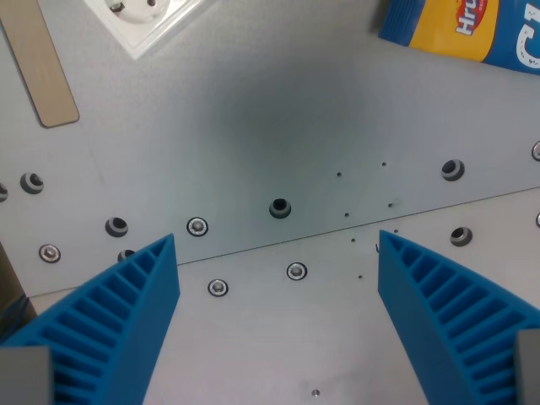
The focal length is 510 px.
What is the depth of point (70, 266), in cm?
44.1
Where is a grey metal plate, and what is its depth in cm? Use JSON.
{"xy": [254, 126], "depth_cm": 39.5}
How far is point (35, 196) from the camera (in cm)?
41.4
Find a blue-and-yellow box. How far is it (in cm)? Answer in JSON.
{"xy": [460, 29], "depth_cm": 34.2}
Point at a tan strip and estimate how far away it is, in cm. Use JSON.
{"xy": [38, 62], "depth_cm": 37.2}
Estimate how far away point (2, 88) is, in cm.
37.9
